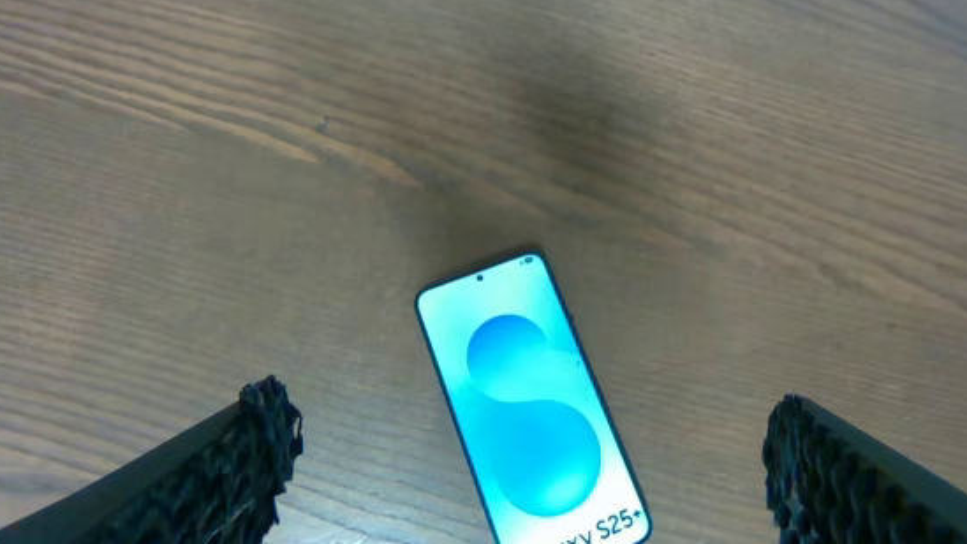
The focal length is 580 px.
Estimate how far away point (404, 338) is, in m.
0.302
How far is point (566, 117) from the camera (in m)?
0.353
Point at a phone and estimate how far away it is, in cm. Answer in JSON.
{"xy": [545, 449], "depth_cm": 28.5}
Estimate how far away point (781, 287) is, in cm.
33.7
